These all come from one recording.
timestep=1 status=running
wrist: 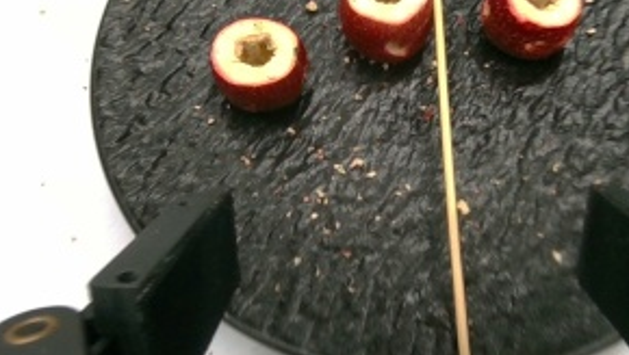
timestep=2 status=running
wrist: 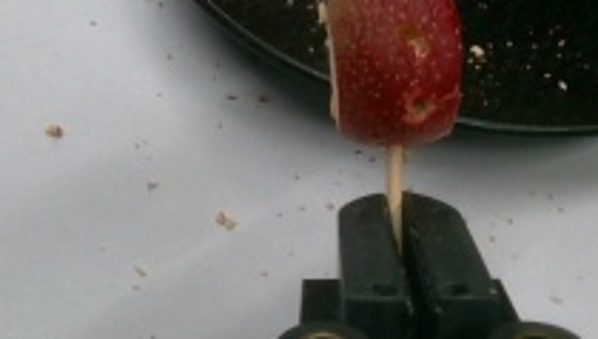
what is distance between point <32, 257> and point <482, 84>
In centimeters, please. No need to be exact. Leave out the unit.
13
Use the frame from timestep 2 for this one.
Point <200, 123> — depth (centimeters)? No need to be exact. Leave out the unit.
18
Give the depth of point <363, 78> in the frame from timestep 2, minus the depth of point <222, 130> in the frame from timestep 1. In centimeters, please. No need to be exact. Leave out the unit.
-7
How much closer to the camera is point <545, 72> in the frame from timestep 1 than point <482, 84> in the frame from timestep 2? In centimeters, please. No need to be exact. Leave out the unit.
3
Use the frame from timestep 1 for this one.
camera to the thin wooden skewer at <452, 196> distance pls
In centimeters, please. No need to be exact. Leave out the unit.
13
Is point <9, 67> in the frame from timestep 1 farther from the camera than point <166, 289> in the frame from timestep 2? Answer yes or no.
yes
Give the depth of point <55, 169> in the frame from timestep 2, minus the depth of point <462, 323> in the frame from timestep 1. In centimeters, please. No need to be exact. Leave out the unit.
5
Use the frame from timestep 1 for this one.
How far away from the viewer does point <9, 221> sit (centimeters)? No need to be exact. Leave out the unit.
16
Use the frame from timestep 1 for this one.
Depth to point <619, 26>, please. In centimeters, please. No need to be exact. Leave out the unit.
15
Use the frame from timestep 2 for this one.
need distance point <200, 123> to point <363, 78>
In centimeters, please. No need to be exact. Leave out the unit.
10
